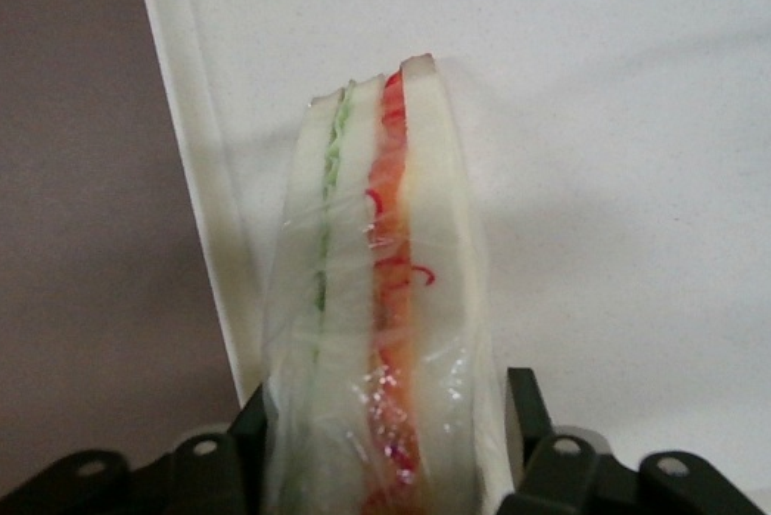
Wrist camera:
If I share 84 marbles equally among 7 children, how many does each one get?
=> Each child gets 12 marbles.
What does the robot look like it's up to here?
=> It seems to be gripping or picking up a wrapped sandwich with its black gripper.
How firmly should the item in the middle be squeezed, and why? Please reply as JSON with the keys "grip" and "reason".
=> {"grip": "gentle", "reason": "The bread is soft and the filling could be squashed out."}
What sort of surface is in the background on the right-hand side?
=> It is a plain, off-white surface with a raised-looking edge along its left side.
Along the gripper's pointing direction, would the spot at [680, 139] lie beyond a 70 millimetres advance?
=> No.
